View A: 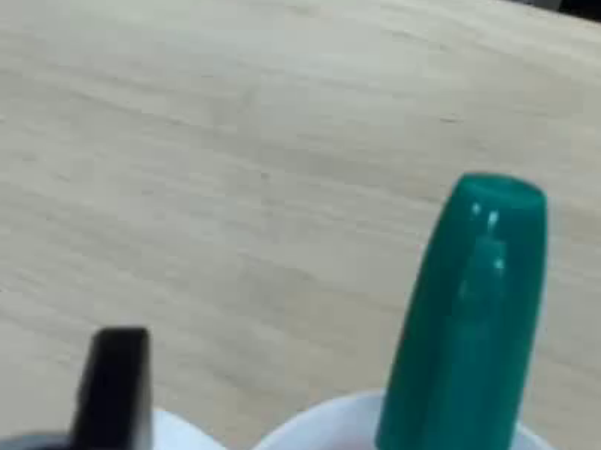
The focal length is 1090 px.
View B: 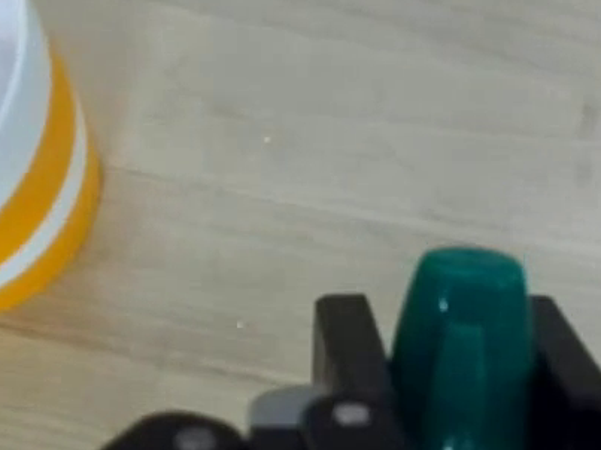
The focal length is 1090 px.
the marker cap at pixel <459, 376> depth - 15 centimeters
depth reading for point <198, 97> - 26 centimeters
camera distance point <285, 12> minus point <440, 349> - 11 centimeters
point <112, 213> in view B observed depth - 25 centimeters
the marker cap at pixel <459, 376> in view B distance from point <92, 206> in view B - 12 centimeters
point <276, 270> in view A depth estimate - 30 centimeters
